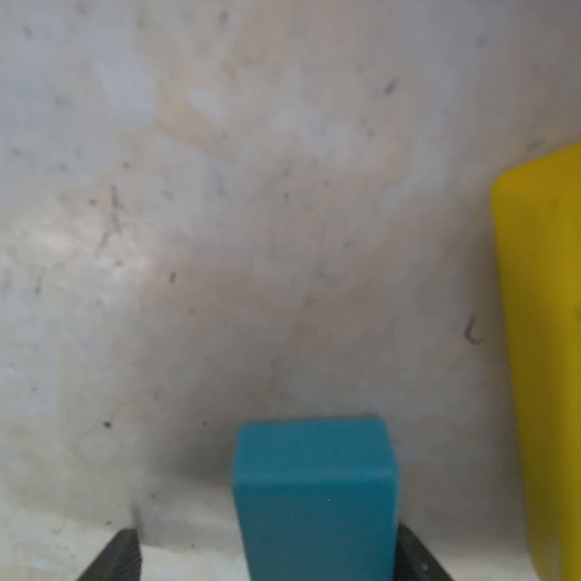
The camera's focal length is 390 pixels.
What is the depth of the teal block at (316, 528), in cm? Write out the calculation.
Actual size ≈ 2.7 cm
Opposite edges: (241, 528), (396, 528)
Size in the image = 396 − 241 = 155 px
Distance = focal length × actual size / size in the image = 390 × 2.7 / 155 = 6.8 cm
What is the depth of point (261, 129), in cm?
5.1
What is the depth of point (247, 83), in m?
0.05
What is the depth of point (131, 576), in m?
0.09
